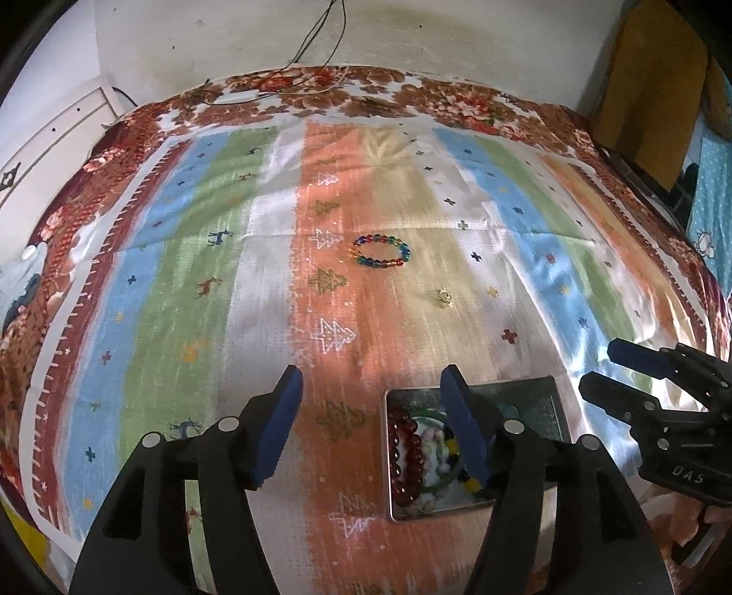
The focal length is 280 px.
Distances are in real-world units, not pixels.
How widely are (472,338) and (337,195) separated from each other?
279mm

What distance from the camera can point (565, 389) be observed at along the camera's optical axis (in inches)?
9.52

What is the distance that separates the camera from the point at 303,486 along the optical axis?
18.0cm

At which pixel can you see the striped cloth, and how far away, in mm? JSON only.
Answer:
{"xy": [228, 274], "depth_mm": 295}

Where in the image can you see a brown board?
(654, 92)

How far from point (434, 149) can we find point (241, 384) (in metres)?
0.563

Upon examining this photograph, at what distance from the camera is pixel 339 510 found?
6.78 inches

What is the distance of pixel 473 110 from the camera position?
72.1 centimetres

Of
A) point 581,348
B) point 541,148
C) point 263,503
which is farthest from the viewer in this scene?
point 541,148

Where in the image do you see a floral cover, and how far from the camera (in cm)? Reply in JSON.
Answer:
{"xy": [366, 92], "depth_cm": 68.8}

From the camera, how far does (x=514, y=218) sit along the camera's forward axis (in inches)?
16.27

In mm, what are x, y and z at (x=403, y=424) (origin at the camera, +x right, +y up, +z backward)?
(20, -76, -163)

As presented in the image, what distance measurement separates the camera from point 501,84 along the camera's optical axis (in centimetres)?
79.2

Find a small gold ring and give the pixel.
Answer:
[444, 298]

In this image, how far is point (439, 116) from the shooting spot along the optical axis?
2.191 feet

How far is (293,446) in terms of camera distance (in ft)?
0.654

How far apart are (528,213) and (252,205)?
46.4 cm

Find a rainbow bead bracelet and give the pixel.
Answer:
(380,251)

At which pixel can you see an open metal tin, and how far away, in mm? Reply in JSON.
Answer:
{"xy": [560, 412], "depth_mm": 170}

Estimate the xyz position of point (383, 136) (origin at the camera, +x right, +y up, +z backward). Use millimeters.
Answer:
(27, 364, -540)

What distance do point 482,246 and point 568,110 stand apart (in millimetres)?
1099

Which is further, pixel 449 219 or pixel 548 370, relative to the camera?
pixel 449 219

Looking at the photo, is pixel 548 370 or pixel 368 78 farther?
pixel 368 78
